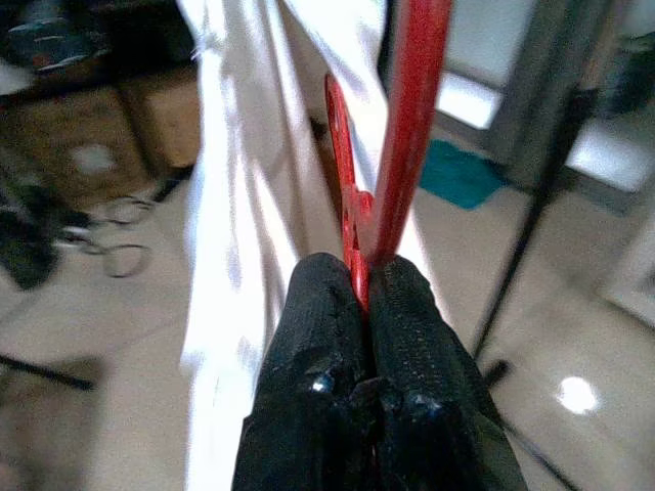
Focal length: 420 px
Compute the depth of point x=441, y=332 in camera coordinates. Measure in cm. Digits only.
6.6

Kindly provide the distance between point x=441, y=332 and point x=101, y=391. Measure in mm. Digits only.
1067

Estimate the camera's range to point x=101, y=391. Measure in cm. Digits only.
93.2

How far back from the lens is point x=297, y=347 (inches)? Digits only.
2.5

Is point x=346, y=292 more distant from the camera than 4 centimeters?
Yes.

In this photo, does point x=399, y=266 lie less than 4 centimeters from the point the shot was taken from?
No.

